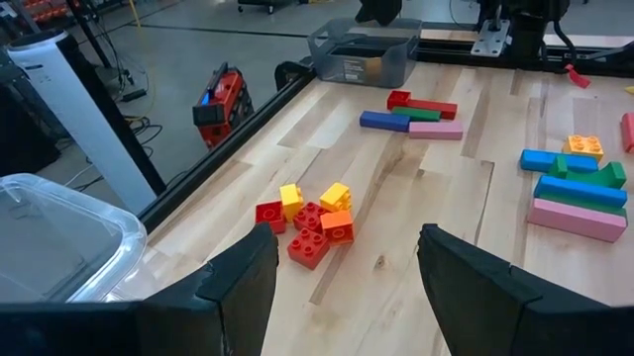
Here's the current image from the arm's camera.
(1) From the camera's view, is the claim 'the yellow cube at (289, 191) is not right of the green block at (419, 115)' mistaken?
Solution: No.
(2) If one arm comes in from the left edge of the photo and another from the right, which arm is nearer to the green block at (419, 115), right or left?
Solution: Right.
